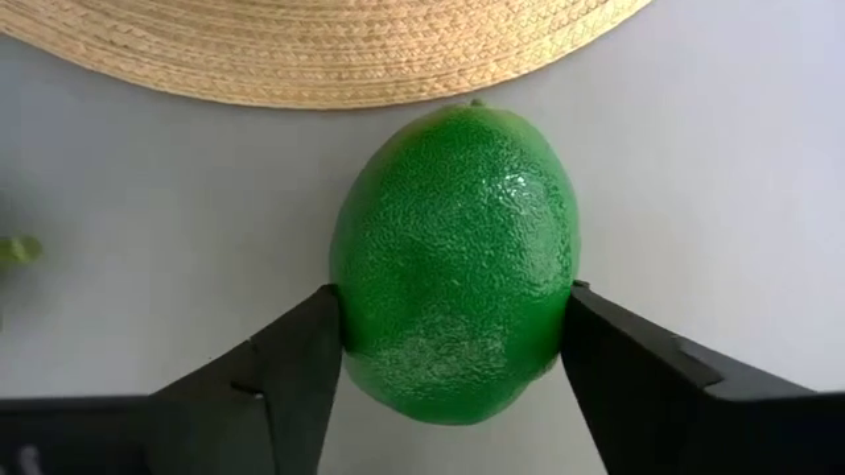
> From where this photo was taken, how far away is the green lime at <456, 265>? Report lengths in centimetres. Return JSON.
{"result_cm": 8.8}
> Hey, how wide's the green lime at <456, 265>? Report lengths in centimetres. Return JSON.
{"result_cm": 5.5}
